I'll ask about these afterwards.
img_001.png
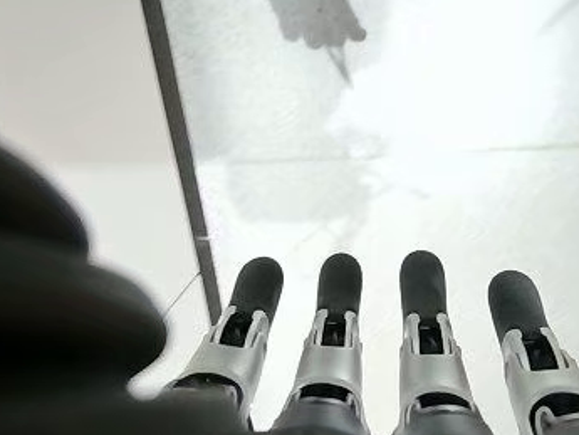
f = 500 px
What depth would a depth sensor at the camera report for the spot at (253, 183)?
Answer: about 596 millimetres
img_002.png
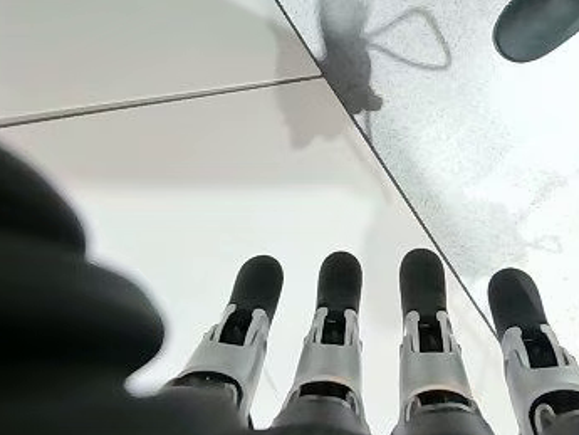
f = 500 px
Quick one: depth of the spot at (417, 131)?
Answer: about 557 millimetres
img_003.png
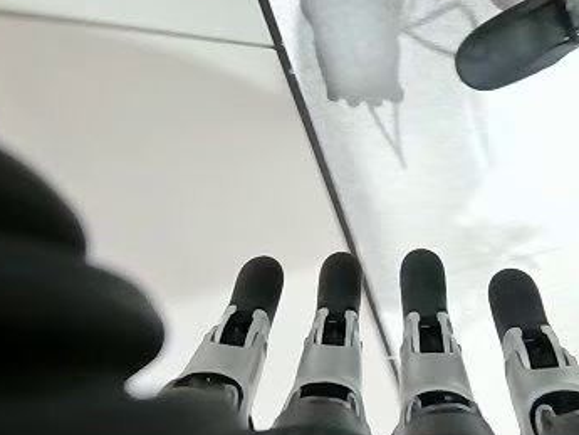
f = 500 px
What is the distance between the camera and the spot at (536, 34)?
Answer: about 449 millimetres
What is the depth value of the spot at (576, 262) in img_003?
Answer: about 508 millimetres
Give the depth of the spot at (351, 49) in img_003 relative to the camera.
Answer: about 539 millimetres
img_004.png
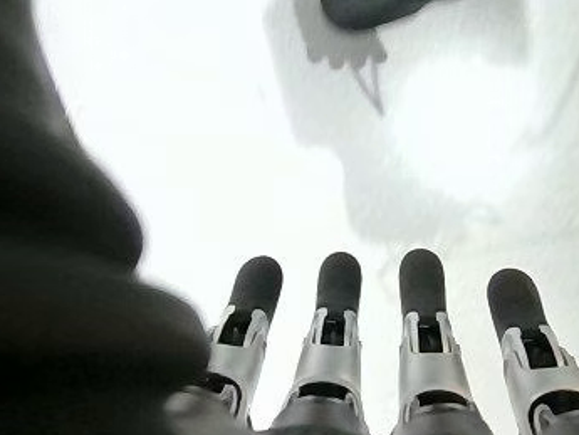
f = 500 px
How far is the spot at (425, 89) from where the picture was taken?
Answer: about 542 millimetres
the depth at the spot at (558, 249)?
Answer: about 540 millimetres
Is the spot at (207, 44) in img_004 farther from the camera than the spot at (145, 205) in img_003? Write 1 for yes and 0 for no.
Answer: 1
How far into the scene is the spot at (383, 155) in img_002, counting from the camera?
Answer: about 575 millimetres
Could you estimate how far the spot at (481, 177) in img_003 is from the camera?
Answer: about 522 millimetres
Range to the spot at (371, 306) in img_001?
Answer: about 621 millimetres
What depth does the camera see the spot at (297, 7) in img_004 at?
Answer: about 552 millimetres
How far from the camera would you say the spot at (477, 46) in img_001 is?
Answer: about 505 millimetres
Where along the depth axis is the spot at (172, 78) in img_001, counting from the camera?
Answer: about 537 millimetres
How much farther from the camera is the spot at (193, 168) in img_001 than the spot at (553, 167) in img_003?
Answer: 106 millimetres
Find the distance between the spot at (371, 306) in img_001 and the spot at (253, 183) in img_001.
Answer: about 212 millimetres
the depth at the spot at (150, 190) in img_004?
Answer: about 655 millimetres
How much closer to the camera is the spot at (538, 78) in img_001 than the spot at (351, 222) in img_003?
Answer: 77 millimetres
